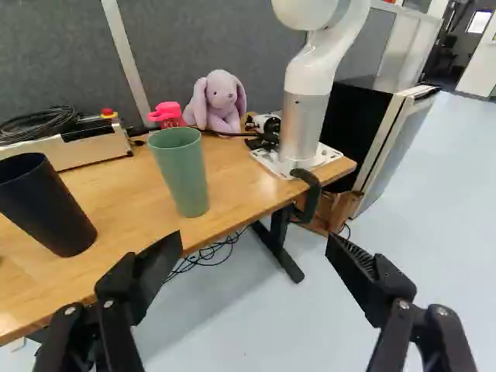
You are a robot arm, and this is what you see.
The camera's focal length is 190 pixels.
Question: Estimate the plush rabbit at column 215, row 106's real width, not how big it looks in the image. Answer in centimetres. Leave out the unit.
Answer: 19.1

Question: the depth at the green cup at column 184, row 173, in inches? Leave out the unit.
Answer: 12.3

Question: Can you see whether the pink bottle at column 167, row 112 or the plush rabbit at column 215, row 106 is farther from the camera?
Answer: plush rabbit

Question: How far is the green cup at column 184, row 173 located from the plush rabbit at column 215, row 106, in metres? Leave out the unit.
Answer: 0.403

